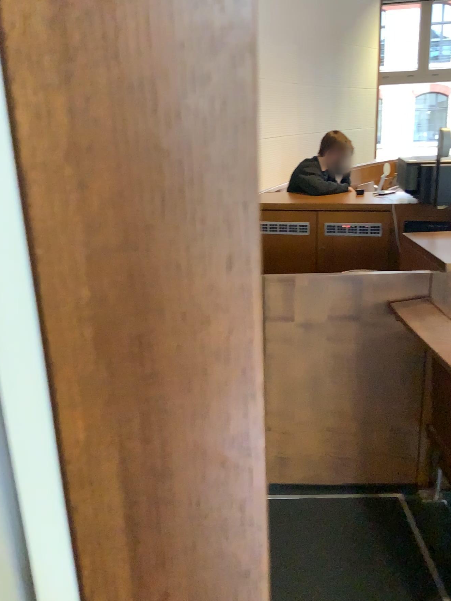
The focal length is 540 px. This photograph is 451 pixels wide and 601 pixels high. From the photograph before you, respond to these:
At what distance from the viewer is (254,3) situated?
24 centimetres

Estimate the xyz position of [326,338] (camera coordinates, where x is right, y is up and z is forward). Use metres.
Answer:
(0.36, -0.14, 1.96)

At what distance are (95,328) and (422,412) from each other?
6.36ft

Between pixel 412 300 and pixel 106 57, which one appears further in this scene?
pixel 412 300

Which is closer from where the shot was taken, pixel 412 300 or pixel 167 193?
pixel 167 193

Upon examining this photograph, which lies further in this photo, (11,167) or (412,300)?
(412,300)

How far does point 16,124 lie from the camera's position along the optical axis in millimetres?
248

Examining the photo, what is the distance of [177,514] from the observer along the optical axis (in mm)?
309

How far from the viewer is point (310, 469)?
2129 millimetres

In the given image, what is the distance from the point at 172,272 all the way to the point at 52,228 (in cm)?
6

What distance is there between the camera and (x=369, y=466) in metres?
2.11

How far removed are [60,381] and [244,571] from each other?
0.16 m

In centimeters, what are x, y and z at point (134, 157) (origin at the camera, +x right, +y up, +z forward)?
(-4, 7, 25)

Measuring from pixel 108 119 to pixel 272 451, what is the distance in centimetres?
201

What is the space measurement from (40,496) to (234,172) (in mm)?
216

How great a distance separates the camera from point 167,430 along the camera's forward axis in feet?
0.96

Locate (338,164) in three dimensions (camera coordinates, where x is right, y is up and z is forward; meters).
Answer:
(0.80, 0.96, 3.83)

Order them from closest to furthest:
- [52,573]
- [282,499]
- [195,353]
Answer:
[195,353], [52,573], [282,499]

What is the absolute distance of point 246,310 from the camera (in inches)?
11.1

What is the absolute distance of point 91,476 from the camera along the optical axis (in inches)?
11.6

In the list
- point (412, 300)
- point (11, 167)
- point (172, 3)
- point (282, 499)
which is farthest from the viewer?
point (282, 499)

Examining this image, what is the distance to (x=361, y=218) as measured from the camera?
3.20 metres

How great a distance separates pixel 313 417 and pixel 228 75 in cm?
192
